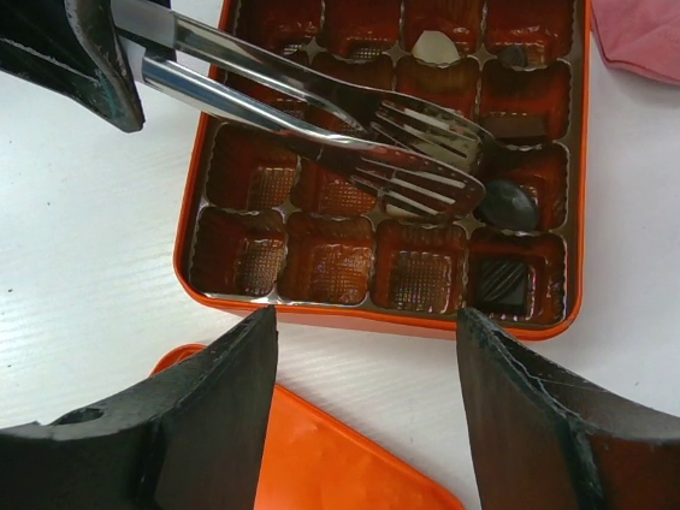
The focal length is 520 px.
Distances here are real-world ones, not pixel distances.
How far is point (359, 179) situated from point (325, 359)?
103 millimetres

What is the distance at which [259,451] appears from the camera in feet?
0.41

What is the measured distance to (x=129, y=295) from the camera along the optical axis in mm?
308

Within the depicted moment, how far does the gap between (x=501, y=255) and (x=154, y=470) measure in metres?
0.22

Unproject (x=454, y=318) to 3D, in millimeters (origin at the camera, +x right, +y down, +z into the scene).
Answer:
(50, 27, 222)

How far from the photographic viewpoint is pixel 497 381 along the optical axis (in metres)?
0.10

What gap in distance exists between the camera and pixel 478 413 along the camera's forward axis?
0.383ft

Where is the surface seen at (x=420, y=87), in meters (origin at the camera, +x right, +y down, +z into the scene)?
(0.043, -0.090, 0.277)

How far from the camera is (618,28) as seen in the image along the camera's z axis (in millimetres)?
284

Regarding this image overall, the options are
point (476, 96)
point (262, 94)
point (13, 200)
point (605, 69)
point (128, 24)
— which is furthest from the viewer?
point (13, 200)

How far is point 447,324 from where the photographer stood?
0.22m

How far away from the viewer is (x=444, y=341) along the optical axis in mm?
270

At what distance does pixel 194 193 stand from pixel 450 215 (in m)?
0.12

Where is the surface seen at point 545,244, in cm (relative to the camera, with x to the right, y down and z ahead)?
(9.7, -0.5, 23.9)

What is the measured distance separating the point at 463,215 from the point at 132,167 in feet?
0.68

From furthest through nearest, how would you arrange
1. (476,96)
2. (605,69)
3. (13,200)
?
(13,200), (605,69), (476,96)

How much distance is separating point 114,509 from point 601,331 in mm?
257

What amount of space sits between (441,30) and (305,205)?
4.83 inches

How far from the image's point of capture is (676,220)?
10.44 inches

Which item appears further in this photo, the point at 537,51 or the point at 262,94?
the point at 537,51

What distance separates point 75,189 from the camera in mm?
330

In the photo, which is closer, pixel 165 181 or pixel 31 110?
pixel 165 181

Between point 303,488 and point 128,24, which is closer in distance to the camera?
point 128,24
